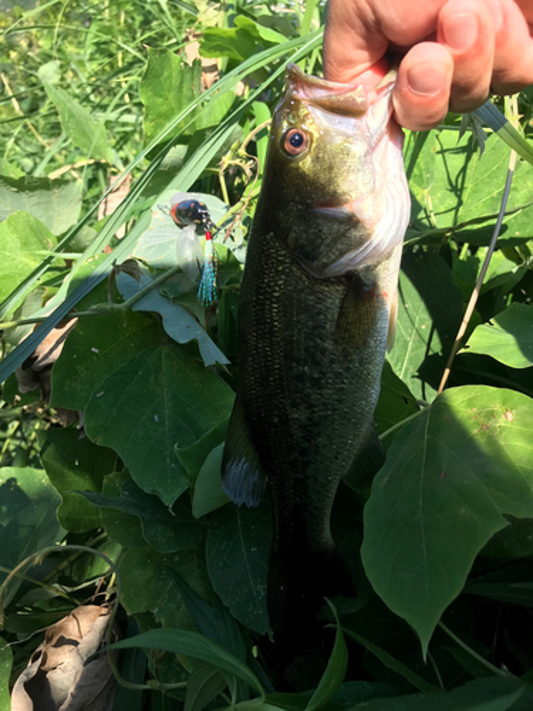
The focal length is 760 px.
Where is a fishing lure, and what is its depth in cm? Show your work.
Pixel: (209, 253)
Endpoints: (189, 199), (213, 302)
Size in pixels = √((213 - 189)² + (302 - 199)²) = 106 px
Real size ≈ 4.7 cm
Depth = focal length × real size / size in pixels = 760 × 4.7 / 106 = 33.7 cm
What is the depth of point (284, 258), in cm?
27.2
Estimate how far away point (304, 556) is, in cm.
28.8
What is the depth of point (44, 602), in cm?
35.7
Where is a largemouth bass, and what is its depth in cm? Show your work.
Pixel: (316, 324)
Endpoints: (286, 623), (341, 86)
Size in pixels = √((341 - 286)² + (623 - 86)²) = 540 px
Real size ≈ 19.4 cm
Depth = focal length × real size / size in pixels = 760 × 19.4 / 540 = 27.3 cm
